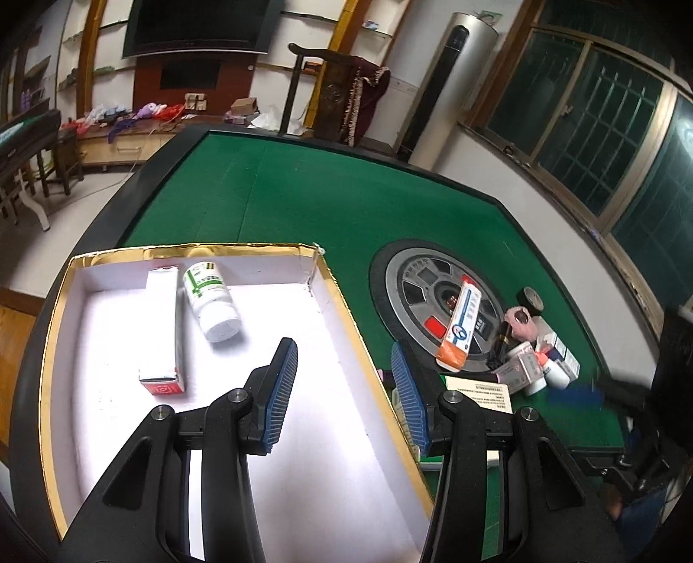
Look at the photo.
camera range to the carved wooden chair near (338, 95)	93 cm.
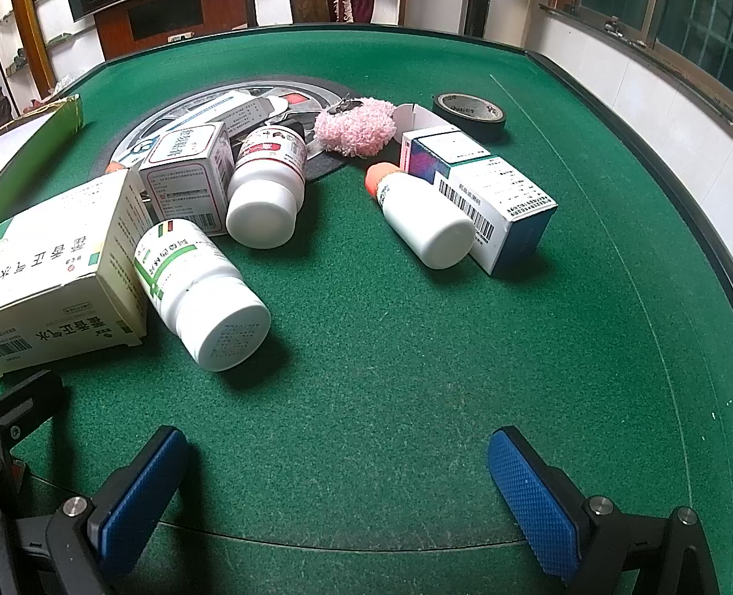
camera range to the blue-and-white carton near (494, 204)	14 cm.
